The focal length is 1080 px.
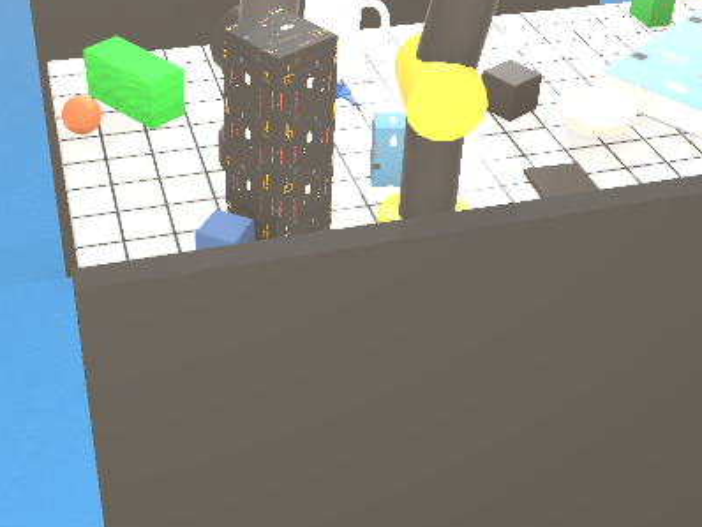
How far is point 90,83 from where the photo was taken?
4.037 feet

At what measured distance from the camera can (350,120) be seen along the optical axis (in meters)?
1.223

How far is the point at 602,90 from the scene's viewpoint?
124.8cm

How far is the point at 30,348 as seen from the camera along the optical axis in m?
1.781

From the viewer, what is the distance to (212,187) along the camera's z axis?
1108 millimetres

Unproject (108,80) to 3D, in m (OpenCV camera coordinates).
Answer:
(-0.273, -0.206, 1.203)

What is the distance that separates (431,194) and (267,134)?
0.160 metres

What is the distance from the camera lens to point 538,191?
111.9cm

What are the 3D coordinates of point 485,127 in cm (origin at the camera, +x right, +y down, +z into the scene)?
(15.3, -15.4, 122.3)

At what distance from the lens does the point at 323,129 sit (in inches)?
38.24

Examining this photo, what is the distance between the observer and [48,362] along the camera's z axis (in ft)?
5.766
